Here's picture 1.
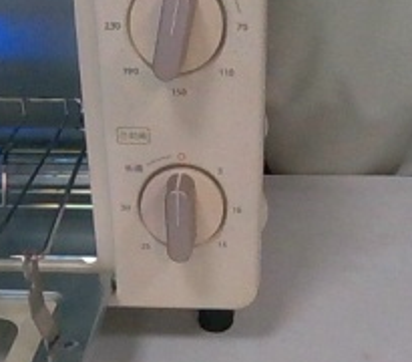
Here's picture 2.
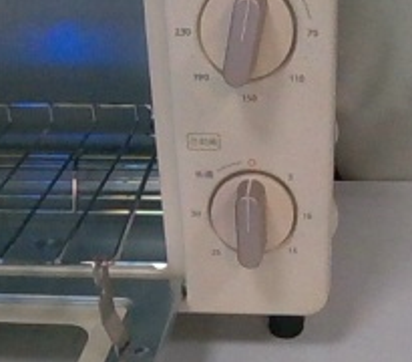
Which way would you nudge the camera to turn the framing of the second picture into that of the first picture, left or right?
right
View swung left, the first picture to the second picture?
yes
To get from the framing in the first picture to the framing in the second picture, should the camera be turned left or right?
left
